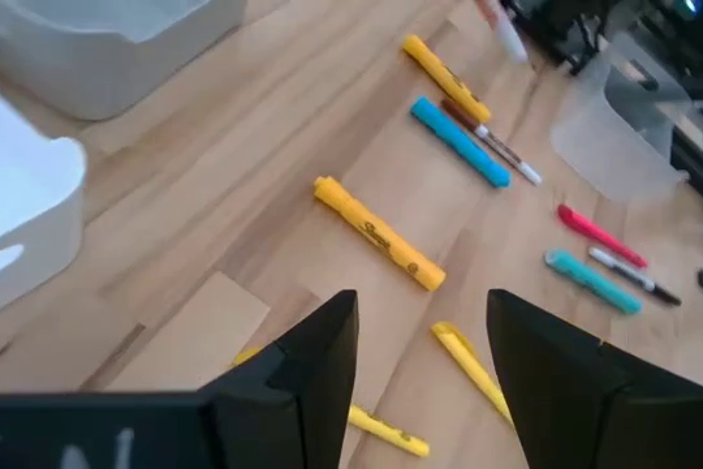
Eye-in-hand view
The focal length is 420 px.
Question: Which way does the yellow highlighter @ (449, 334) slide in the picture if it's pulled toward the yellow marker @ (330, 190), left or right?
Answer: Left.

Question: If the photo were rotated 90 degrees counterclockwise, would the yellow highlighter @ (449, 334) appear above or below the yellow marker @ (330, 190)?
Answer: Above.

